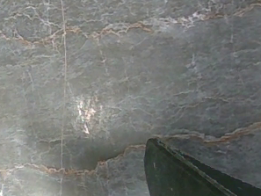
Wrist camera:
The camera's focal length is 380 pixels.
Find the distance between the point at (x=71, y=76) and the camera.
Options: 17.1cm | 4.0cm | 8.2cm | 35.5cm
17.1cm
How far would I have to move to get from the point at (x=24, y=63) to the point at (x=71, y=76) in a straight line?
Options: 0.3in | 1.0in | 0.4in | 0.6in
1.0in
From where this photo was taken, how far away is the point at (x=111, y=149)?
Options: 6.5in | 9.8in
6.5in
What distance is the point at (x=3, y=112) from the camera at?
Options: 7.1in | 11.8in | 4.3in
7.1in
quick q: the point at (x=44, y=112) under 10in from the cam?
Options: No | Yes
Yes
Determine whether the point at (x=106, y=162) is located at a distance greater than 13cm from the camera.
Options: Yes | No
Yes
